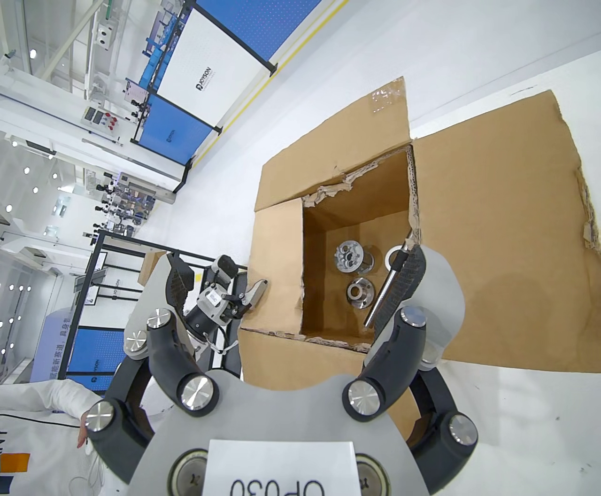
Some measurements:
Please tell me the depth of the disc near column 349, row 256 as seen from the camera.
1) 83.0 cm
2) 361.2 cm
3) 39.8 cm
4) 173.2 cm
3) 39.8 cm
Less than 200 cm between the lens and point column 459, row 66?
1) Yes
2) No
1) Yes
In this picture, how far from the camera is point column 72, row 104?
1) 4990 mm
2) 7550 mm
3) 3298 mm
3) 3298 mm
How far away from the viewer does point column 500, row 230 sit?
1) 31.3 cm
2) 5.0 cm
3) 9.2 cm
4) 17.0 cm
4) 17.0 cm
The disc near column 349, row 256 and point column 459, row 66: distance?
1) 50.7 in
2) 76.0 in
1) 50.7 in
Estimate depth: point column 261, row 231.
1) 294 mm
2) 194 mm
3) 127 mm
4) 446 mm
4) 446 mm
